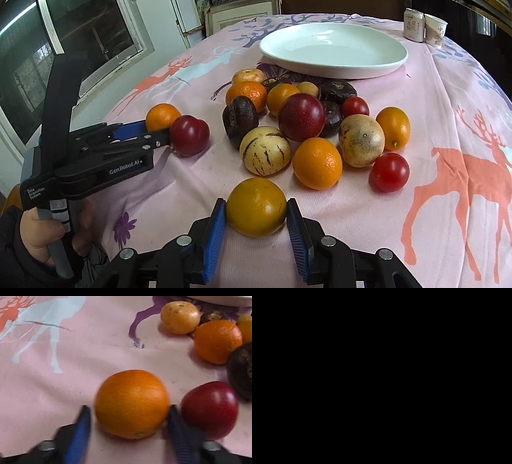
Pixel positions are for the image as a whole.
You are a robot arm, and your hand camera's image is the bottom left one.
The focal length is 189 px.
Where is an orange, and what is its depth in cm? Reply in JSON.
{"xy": [132, 404], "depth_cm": 10.2}
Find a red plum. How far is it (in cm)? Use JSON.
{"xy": [210, 409], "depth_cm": 9.8}
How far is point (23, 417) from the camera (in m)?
0.132
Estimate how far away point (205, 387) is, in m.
0.108
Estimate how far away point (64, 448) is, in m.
0.076
